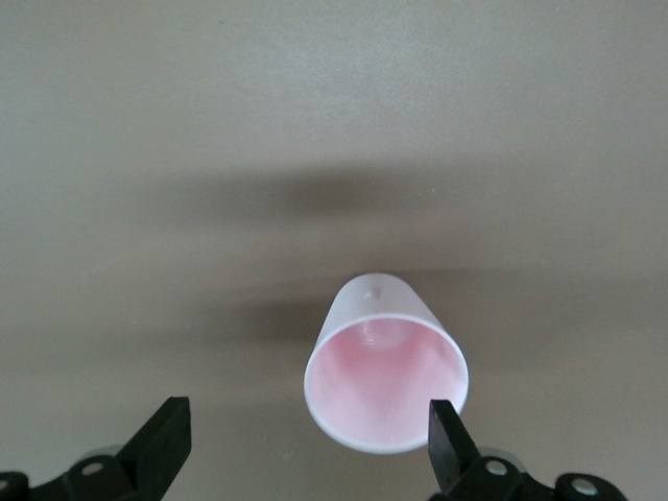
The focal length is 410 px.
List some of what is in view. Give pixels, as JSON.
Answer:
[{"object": "cup", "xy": [385, 377]}]

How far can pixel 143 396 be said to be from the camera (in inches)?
11.52

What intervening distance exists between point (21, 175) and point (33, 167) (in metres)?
0.010

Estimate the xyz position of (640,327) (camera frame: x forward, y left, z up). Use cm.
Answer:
(27.2, -20.6, -4.9)

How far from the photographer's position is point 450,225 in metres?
0.252

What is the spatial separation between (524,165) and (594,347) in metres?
0.139

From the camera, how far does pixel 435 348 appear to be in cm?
23.5

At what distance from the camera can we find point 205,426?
0.985 feet

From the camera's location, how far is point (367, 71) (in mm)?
226

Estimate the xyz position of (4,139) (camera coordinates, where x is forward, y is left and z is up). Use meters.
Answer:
(0.239, 0.198, 0.069)

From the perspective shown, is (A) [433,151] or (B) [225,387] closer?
(A) [433,151]

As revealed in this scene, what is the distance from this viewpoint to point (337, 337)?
0.862 ft

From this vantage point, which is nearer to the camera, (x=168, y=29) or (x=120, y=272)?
(x=168, y=29)

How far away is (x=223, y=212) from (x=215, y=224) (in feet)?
0.033

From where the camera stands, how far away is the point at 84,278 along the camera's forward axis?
26.5 cm

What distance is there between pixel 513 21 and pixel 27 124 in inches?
11.12

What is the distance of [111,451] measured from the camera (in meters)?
0.305

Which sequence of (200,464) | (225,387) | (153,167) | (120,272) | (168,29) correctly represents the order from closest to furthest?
(168,29) < (153,167) < (120,272) < (225,387) < (200,464)
